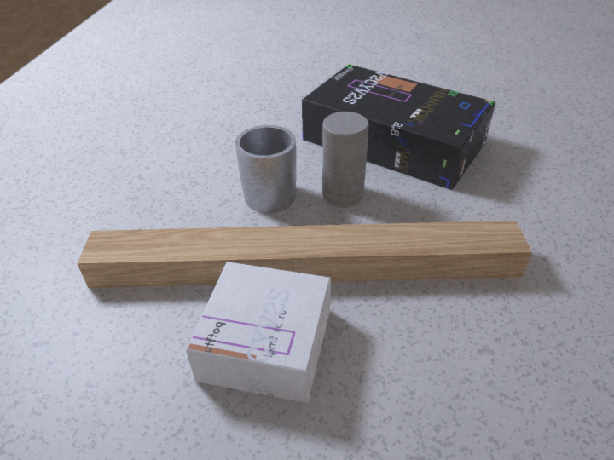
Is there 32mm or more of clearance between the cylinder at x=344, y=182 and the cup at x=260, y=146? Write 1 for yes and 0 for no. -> 0
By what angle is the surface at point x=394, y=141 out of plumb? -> 0 degrees
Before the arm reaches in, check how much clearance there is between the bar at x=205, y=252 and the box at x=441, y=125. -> 65mm
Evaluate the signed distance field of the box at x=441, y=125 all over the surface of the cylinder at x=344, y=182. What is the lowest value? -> 35mm
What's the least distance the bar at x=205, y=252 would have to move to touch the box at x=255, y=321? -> 9mm
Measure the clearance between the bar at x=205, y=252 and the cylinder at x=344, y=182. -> 47mm
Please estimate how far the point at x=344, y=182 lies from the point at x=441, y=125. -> 98mm
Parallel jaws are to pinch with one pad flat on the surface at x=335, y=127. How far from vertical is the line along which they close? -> 1 degree
